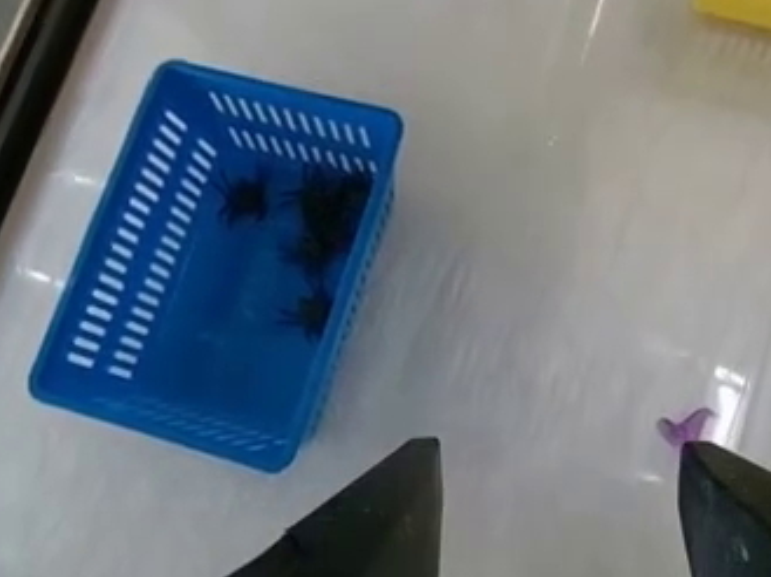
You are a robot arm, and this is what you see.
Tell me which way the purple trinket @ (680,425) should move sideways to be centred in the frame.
left
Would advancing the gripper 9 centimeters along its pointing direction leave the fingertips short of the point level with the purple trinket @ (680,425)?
yep
